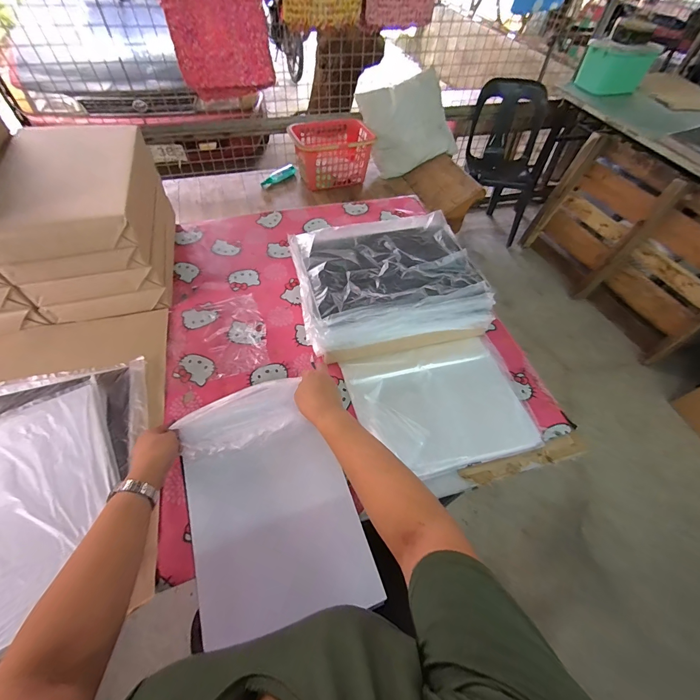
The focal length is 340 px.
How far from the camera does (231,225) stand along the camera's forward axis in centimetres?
99.9

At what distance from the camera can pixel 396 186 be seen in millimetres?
1785

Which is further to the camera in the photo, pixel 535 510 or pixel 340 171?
pixel 340 171

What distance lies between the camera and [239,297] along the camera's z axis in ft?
2.704

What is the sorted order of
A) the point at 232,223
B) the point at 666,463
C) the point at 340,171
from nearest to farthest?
the point at 232,223, the point at 666,463, the point at 340,171

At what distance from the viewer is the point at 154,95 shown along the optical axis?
5.219ft

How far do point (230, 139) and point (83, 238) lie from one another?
4.522ft

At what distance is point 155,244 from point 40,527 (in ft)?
1.925

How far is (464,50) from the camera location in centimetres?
165.5

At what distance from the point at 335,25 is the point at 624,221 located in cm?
159.4

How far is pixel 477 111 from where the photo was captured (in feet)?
5.977

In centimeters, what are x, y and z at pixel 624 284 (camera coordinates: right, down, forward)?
(135.7, -32.5, 167.6)

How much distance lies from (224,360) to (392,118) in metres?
1.584

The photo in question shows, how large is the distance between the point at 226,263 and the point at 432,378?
62.1 cm

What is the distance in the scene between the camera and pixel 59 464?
585 millimetres

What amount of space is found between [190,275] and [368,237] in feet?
1.543

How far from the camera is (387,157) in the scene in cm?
178.8

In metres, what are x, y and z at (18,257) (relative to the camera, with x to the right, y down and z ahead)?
(-0.613, -0.170, 0.626)

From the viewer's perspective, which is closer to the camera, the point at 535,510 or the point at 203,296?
the point at 203,296

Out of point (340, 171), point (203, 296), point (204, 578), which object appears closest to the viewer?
point (204, 578)

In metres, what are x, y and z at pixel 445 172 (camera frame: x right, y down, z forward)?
(0.484, -0.900, 1.717)

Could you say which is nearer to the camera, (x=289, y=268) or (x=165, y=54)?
(x=289, y=268)

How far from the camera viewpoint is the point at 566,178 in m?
1.759
